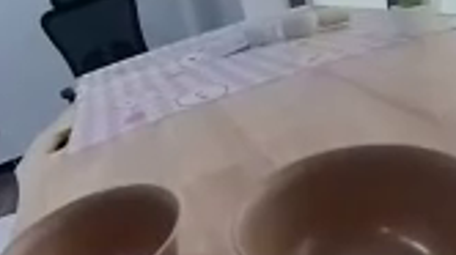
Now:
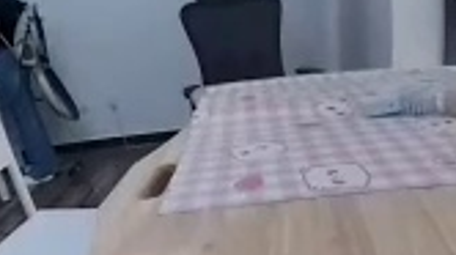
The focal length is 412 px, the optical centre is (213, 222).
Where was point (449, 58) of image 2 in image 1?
[293, 6]
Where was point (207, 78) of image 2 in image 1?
[79, 73]
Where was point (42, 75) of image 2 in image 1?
out of view
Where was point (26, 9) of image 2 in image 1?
out of view
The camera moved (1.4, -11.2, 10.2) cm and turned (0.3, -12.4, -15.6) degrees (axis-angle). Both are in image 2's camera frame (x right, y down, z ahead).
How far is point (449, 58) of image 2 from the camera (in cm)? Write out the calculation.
Match in image 1: (293, 6)
Lens distortion: too large to triangulate
Depth by eye ≈ 172.0 cm
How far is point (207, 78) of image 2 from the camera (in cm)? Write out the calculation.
Match in image 1: (79, 73)
Lens distortion: too large to triangulate
Depth by eye ≈ 209.5 cm
